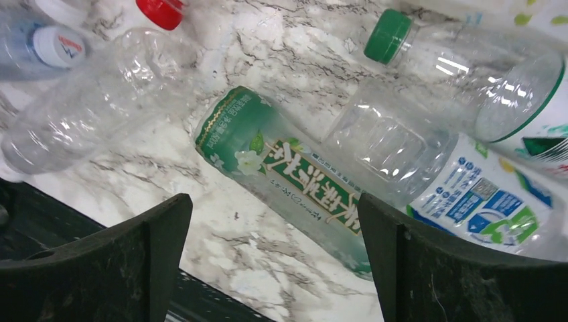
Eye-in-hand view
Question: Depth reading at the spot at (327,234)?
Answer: ~20.2 centimeters

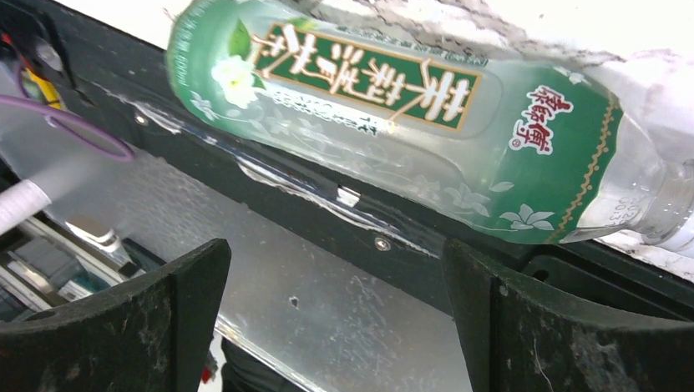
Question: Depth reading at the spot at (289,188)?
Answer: ~27.7 centimeters

